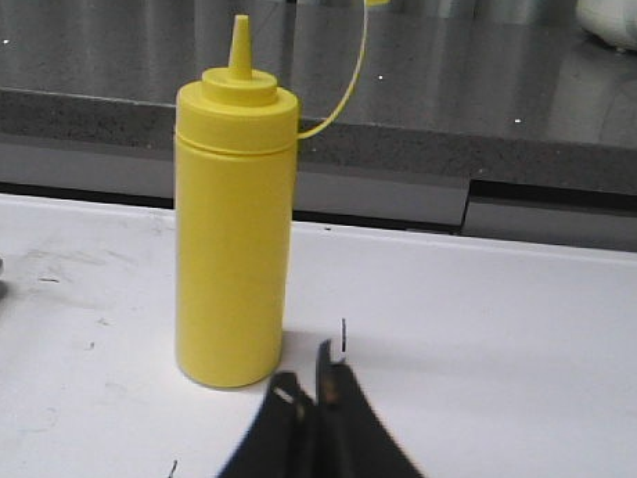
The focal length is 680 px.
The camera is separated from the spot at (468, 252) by 57.7 cm.
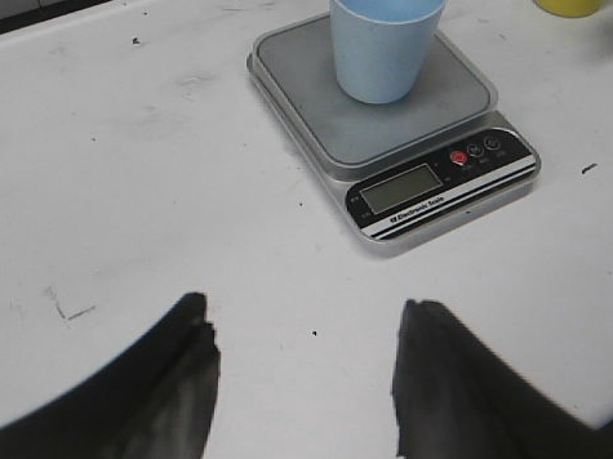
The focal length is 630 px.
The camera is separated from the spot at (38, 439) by 7.2 cm.
